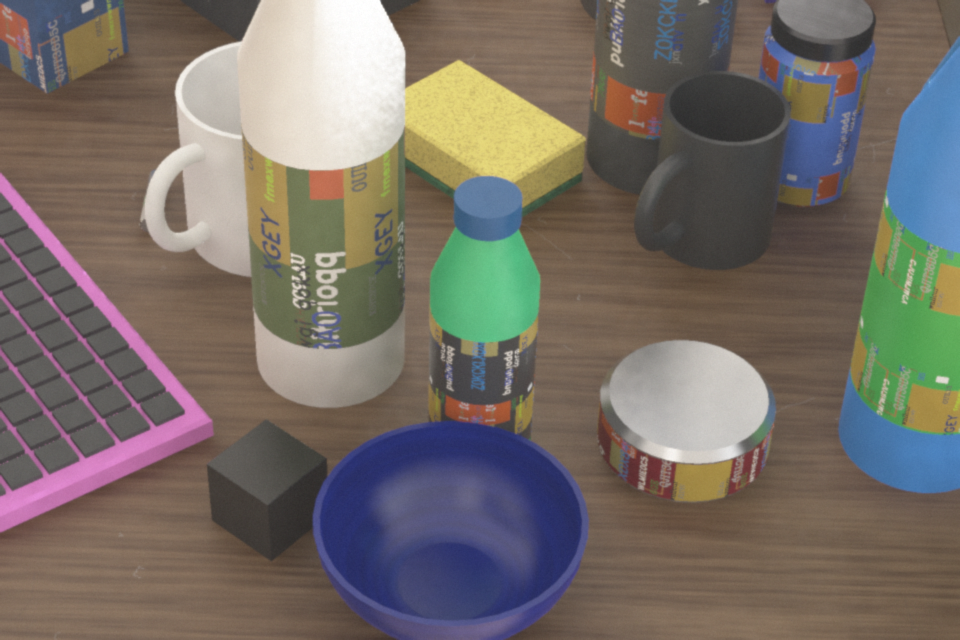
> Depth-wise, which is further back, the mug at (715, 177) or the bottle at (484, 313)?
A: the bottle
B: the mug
B: the mug
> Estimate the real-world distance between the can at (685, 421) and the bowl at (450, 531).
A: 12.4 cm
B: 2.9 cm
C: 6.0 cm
A: 12.4 cm
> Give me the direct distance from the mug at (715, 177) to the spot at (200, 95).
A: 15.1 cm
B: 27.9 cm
B: 27.9 cm
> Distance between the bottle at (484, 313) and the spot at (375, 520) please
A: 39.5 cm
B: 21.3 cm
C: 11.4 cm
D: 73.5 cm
C: 11.4 cm
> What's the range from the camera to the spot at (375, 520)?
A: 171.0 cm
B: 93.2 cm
B: 93.2 cm
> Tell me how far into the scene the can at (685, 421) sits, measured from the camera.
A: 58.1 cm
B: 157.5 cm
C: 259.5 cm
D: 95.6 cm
D: 95.6 cm
